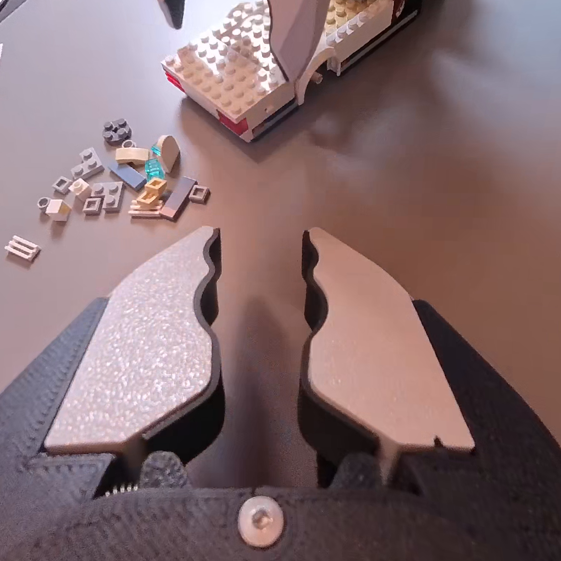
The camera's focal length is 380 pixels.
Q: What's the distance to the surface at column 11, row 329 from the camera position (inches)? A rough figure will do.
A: roughly 7 inches
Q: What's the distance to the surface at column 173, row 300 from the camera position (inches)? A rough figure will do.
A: roughly 4 inches
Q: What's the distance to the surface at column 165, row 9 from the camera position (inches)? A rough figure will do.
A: roughly 7 inches
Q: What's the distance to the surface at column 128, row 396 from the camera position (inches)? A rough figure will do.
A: roughly 3 inches
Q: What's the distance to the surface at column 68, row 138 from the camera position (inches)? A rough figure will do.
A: roughly 8 inches
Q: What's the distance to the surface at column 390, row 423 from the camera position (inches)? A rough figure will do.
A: roughly 3 inches
